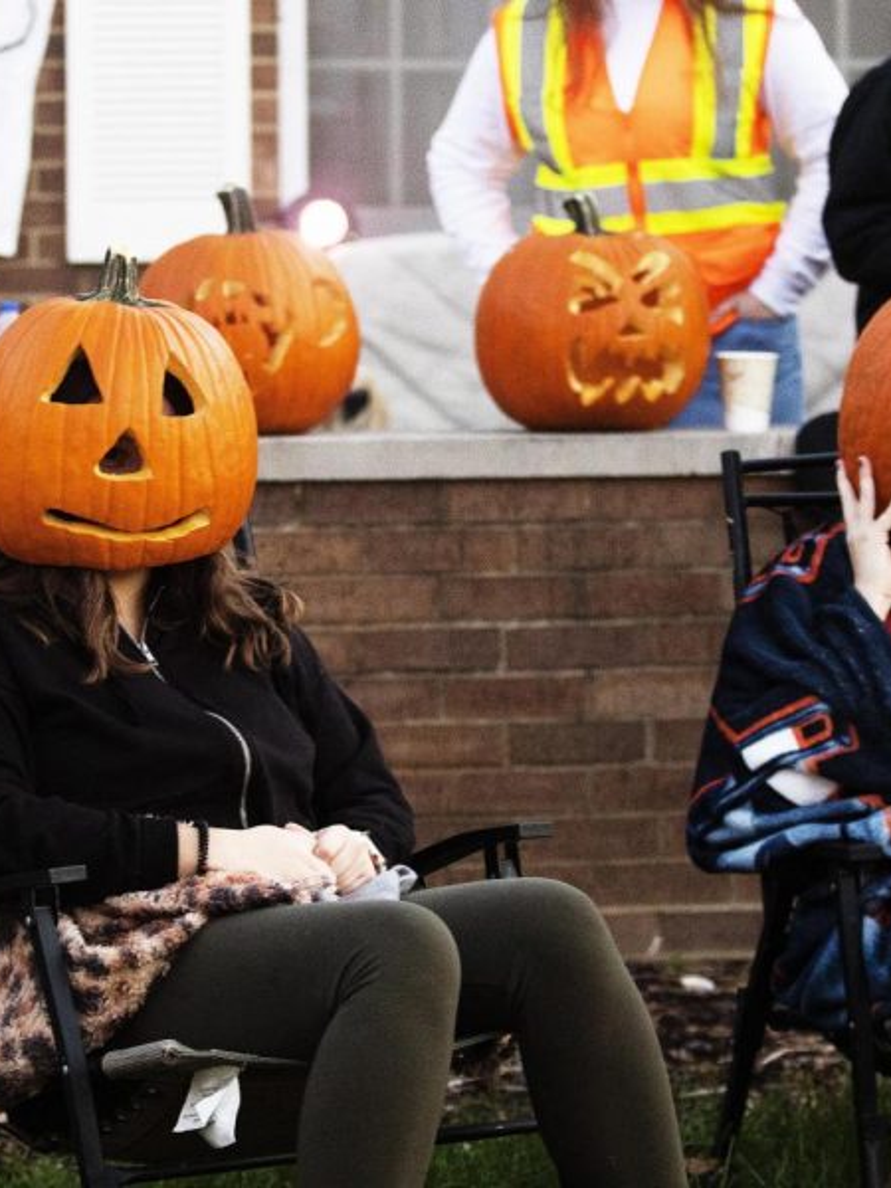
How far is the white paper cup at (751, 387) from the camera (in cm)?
507.4
